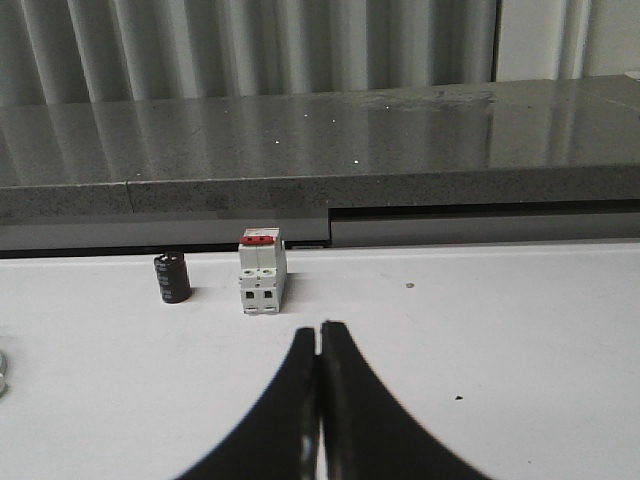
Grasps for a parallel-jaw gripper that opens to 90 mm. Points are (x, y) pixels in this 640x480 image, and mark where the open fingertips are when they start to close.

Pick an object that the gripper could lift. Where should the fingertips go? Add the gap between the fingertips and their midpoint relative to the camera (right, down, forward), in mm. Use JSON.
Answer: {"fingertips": [[148, 288], [199, 277]], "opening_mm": 51, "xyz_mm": [-148, 57, 512]}

